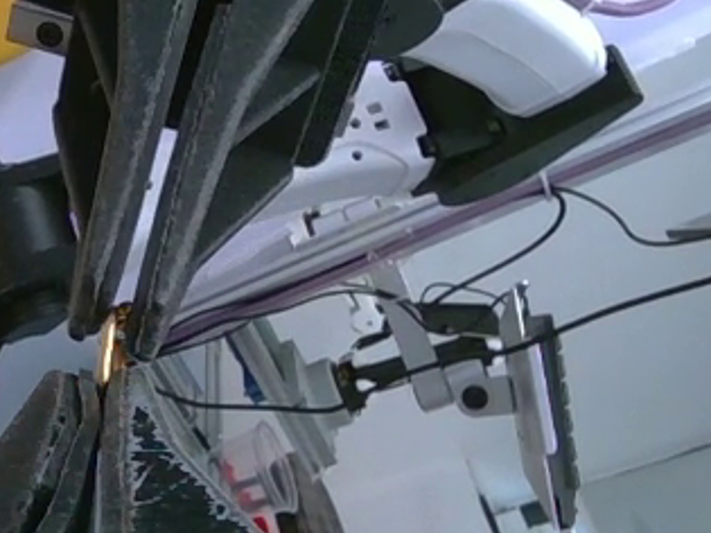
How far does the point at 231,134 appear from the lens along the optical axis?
0.154 metres

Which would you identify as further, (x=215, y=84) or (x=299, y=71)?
(x=299, y=71)

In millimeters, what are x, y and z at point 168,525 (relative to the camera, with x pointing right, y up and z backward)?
(-16, -23, -84)

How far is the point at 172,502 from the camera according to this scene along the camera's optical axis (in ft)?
0.294

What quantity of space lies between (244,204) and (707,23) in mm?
863

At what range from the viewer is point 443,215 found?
86.0 centimetres

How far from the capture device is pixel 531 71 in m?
0.490

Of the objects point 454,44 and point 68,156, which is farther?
point 454,44

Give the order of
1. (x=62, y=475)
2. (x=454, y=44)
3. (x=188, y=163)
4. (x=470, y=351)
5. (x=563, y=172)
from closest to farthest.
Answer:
(x=62, y=475), (x=188, y=163), (x=454, y=44), (x=563, y=172), (x=470, y=351)

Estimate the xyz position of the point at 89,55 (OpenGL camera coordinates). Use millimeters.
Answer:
(-55, 44, -194)

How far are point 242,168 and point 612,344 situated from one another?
2924 millimetres

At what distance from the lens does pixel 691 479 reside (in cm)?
325.3

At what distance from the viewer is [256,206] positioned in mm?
195

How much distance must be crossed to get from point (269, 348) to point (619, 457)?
2014mm

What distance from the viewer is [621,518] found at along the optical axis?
10.557 feet

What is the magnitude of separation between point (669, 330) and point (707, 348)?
15.2cm

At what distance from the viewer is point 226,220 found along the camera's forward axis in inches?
7.32

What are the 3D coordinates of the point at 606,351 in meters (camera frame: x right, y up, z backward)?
(0.698, -0.241, -3.025)

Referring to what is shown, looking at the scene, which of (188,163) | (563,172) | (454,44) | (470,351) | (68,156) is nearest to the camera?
(188,163)

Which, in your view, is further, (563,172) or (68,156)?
(563,172)

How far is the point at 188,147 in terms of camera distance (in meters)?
0.150

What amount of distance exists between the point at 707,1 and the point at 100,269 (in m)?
0.909

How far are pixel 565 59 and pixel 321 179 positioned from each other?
137 millimetres
